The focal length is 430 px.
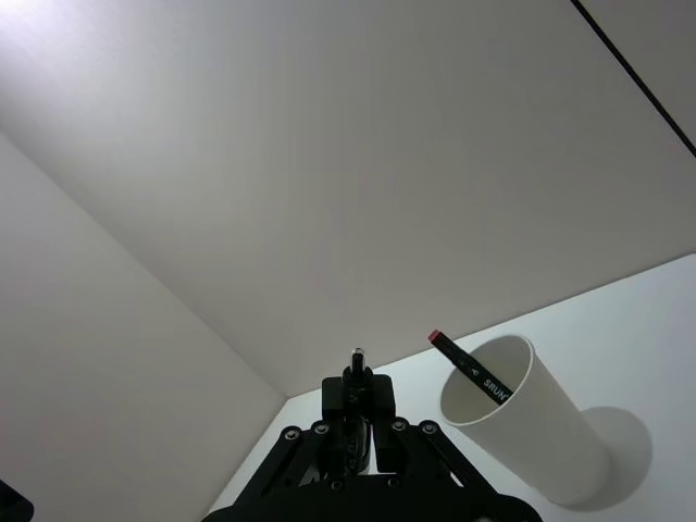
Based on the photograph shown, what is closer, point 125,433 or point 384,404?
point 384,404

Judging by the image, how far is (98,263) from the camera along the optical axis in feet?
2.947

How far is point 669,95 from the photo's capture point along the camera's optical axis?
0.362 m

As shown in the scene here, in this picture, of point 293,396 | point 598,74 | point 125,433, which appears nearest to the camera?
point 598,74

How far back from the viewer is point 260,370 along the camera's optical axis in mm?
1047

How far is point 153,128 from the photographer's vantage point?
0.692 m

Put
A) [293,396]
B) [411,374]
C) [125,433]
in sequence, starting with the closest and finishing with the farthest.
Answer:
[411,374]
[125,433]
[293,396]

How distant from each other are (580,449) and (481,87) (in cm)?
33.6

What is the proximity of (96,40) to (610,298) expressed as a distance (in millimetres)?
780

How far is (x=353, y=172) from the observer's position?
56.6 centimetres

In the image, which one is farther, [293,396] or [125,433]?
[293,396]

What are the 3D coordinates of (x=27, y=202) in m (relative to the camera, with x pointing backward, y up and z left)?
(-0.862, 0.119, 0.646)

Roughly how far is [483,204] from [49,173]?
3.084 ft

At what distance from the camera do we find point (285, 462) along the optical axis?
13.3 cm

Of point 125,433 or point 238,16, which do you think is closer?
point 238,16

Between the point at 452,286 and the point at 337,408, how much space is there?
0.474 meters

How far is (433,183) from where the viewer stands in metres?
0.521

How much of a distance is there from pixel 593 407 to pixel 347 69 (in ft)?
1.396

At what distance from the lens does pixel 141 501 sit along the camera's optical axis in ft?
2.579

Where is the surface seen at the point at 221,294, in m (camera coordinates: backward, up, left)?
(-0.912, -0.070, 0.264)

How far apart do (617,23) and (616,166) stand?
130mm

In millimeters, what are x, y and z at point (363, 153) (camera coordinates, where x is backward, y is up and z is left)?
(-541, 136, -23)

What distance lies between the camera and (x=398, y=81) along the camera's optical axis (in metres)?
0.464
